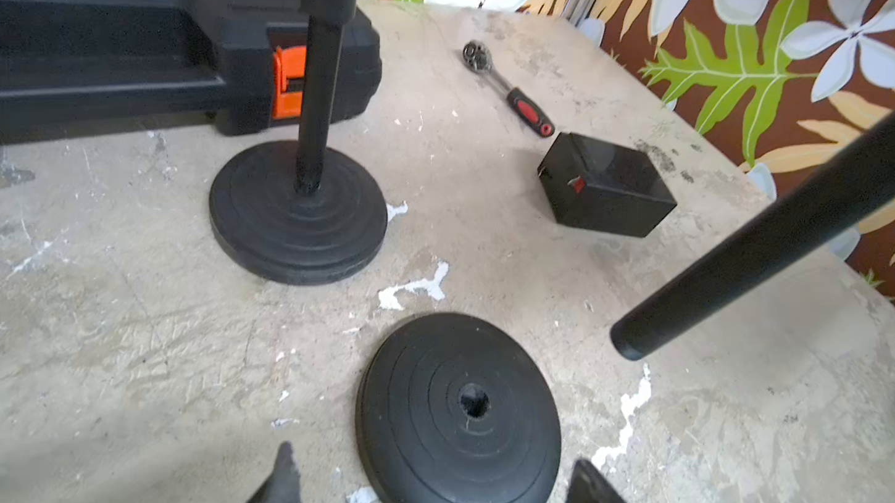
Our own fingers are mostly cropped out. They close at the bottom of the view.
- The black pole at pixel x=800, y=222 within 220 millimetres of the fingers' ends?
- yes
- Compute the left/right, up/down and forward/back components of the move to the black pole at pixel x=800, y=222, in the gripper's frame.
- 99 millimetres to the right; 43 millimetres up; 42 millimetres forward
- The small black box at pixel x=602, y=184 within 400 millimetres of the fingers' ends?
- yes
